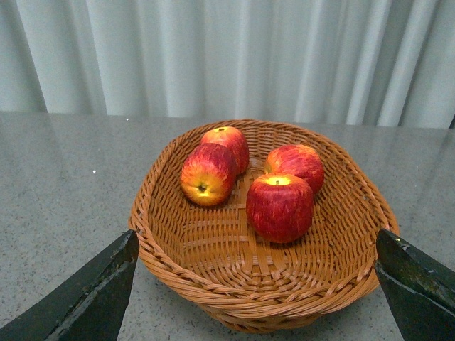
Planning a pinch grasp: is the red apple at [207, 175] narrower than the 4 centimetres finger gap? Answer yes or no. -> No.
Who's farther from the camera here, the wicker basket or the red apple at [207, 175]? Tell me briefly. -> The red apple, I'd say.
